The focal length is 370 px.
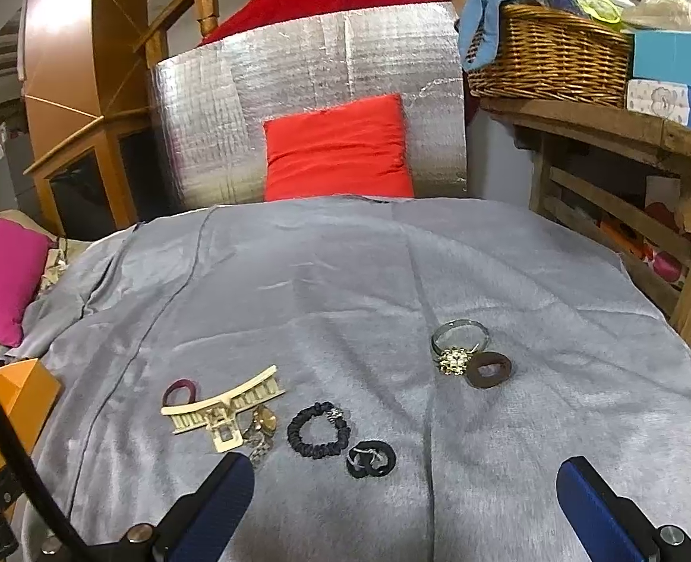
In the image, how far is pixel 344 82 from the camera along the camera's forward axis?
996mm

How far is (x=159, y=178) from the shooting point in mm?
1147

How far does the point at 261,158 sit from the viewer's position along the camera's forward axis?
1.132 metres

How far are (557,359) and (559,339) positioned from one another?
0.038 metres

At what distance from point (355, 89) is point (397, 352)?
919 mm

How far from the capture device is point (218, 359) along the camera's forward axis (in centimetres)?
41.3

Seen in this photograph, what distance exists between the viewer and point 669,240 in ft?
1.586

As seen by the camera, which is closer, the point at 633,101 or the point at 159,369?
the point at 159,369

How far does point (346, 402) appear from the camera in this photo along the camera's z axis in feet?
1.003

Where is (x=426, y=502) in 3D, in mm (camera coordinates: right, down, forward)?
(52, 148, 210)

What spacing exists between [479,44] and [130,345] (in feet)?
2.696

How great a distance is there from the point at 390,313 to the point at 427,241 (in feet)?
0.647

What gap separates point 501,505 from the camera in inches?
7.62

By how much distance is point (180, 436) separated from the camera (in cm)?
31.2

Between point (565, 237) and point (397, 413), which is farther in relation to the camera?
point (565, 237)

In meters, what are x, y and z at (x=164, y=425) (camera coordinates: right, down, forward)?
(-0.195, 0.139, 0.330)

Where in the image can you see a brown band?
[491, 370]

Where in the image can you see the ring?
[459, 347]

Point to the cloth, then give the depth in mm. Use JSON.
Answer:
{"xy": [373, 299], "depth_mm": 455}

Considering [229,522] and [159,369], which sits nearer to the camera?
[229,522]
